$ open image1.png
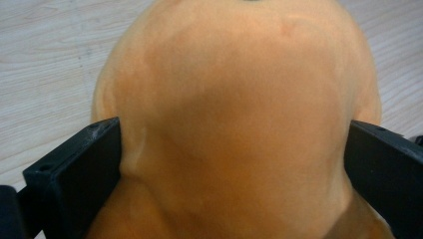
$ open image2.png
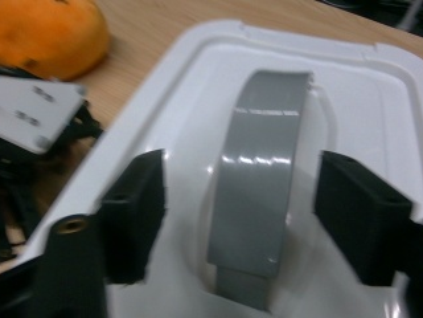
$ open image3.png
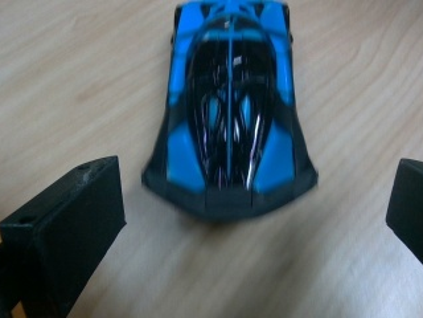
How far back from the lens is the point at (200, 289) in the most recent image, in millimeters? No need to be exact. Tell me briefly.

It's 125mm away.

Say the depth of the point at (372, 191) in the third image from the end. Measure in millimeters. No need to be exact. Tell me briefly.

Approximately 72mm.

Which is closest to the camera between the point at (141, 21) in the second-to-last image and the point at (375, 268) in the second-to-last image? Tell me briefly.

The point at (375, 268) in the second-to-last image, it seems.

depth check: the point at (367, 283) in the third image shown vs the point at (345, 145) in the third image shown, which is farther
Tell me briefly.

I'd go with the point at (345, 145) in the third image shown.

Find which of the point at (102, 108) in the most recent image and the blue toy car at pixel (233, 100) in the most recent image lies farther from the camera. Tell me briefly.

The point at (102, 108) in the most recent image is the more distant one.

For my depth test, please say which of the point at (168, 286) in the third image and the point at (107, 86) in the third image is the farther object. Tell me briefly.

The point at (107, 86) in the third image lies farther out.

